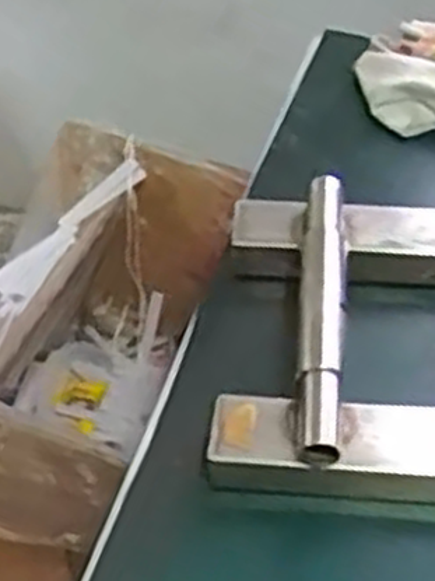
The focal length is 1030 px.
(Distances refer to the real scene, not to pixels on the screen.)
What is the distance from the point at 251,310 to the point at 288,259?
0.035m

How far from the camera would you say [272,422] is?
19.25 inches

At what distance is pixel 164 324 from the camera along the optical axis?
125.1cm

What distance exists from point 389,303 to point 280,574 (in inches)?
7.01

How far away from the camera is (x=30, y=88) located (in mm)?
1510

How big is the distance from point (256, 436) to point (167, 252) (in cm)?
72.5

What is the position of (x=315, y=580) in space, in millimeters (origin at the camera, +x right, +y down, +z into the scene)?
(44, 130, 463)

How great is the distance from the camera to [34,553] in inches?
40.78

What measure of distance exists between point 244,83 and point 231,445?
99.4 centimetres

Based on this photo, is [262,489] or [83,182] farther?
[83,182]

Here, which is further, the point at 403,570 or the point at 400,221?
the point at 400,221

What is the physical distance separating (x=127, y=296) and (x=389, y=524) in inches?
30.68

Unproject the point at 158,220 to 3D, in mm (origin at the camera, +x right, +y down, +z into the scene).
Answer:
(-66, -79, 1169)

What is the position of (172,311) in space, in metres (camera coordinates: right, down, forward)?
(-0.054, 0.025, 1.241)

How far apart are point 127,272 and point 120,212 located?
0.103 metres

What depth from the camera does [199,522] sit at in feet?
1.597

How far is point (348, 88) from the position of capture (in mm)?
703

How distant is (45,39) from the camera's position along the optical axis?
150.2 cm

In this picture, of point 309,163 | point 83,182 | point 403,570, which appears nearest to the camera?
point 403,570

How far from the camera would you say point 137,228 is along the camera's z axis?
3.888ft

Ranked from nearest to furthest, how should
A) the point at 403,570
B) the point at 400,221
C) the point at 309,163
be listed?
the point at 403,570
the point at 400,221
the point at 309,163

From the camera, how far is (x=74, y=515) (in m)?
0.879

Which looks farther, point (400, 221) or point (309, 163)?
point (309, 163)
